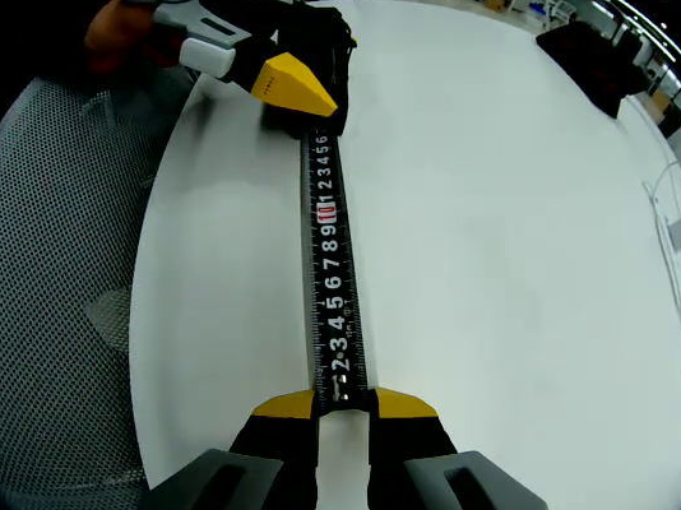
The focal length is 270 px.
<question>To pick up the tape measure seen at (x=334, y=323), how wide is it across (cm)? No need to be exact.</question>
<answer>2 centimeters</answer>
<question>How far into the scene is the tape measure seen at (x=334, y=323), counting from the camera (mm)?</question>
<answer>118 millimeters</answer>
